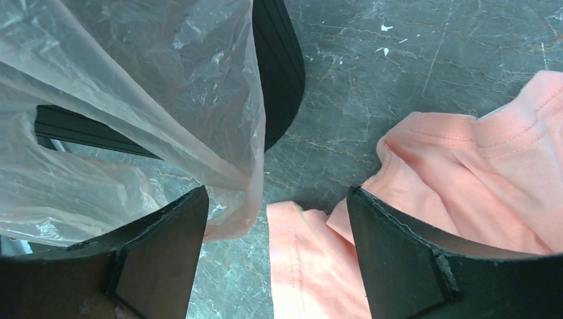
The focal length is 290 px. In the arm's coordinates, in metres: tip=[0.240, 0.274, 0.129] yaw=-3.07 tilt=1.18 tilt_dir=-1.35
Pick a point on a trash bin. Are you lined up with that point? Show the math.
Trash bin: at (279, 66)
Where the gripper would land if lowered vertically: (315, 208)
Error right in the image ≈ -0.015 m
Error up in the image ≈ 0.104 m
Image right, in the arm's axes = (cos(yaw), sin(yaw)) = (cos(-3.07), sin(-3.07)) = (-0.997, -0.072)
Image up, in the arm's axes = (-sin(yaw), cos(yaw)) = (0.072, -0.997)
Move = error right × image right + error up × image up = -0.015 × (-0.997, -0.072) + 0.104 × (0.072, -0.997) = (0.022, -0.103) m
Goal = tip + move = (0.240, 0.274) + (0.022, -0.103) = (0.262, 0.171) m
Length of the move = √(0.022² + (-0.103)²) = 0.105 m
Lined up (within 0.02 m)? 0.105 ≥ 0.02, so no
